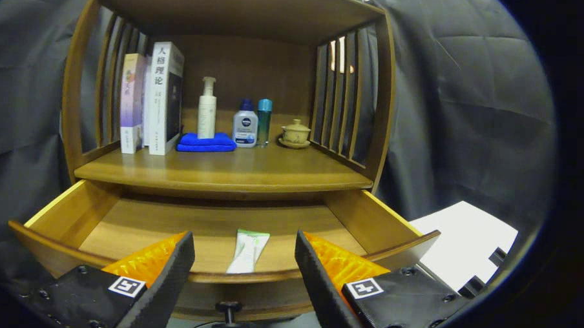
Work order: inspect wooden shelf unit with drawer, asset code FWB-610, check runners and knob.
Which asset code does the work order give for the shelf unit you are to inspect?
FWB-610
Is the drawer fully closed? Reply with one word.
No
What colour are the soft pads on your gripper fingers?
The pads on my gripper fingers are orange.
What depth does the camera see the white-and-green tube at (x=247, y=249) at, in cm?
~29.6 cm.
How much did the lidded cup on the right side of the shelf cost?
I can't tell its price.
